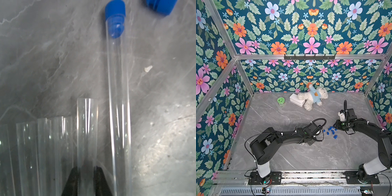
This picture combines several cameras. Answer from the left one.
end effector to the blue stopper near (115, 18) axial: 5.0 centimeters
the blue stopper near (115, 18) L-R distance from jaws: right 1.9 centimeters
